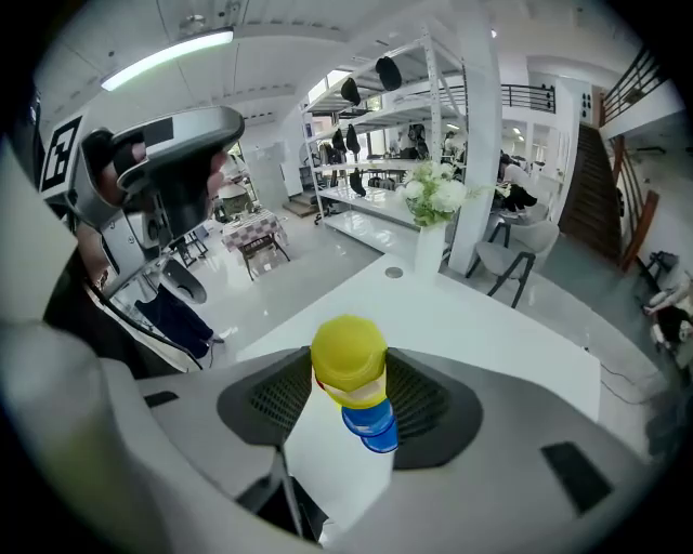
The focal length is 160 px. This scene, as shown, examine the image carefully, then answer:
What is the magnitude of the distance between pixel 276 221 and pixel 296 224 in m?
1.615

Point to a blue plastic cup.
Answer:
(371, 425)

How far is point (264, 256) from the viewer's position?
7.934 feet

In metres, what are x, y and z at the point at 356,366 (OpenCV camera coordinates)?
(0.005, 0.063, 0.100)

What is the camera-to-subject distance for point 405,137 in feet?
8.510

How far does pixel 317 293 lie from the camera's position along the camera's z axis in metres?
1.689

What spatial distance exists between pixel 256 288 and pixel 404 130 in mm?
3781

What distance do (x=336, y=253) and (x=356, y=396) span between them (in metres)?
2.161

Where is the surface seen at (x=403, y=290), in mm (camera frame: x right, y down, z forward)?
(156, 53, 462)

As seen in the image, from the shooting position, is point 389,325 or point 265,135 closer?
point 389,325

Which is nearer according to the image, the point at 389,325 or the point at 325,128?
the point at 389,325

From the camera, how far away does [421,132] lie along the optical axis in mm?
2419

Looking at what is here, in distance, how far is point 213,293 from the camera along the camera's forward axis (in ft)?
6.181

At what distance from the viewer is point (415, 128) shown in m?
2.378

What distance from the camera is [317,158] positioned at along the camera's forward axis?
14.984ft

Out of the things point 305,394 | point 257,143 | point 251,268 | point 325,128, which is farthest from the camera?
point 325,128

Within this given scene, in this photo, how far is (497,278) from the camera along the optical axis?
1371mm

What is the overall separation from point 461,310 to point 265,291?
6.322 feet
